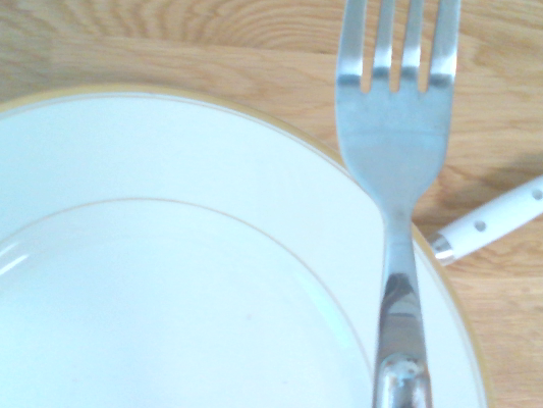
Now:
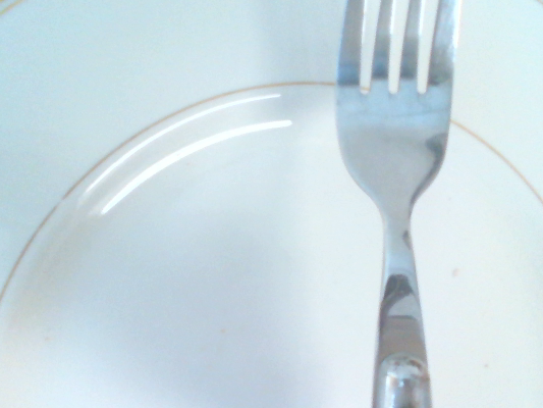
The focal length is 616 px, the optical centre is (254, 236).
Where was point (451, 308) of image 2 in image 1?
[239, 339]
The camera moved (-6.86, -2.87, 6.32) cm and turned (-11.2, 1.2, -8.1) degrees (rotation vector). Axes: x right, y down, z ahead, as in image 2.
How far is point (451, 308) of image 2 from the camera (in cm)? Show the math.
Match in image 1: (239, 339)
Lens distortion: small
With the camera's turn undone = (239, 339) rotated by (11.2, -1.2, 8.1) degrees = (221, 214)
Disparity in x = 221 - 451 = -230 px
Pixels from centre = 221 - 254 = -33 px
Depth = (focal length * move right - pixels from centre * move ahead) / disparity = (616 * (-6.86) - (-33) * 6.32) / (-230) = (-4225.76 - (-208.56)) / (-230) = -4017.2 / (-230) = 17.5 cm
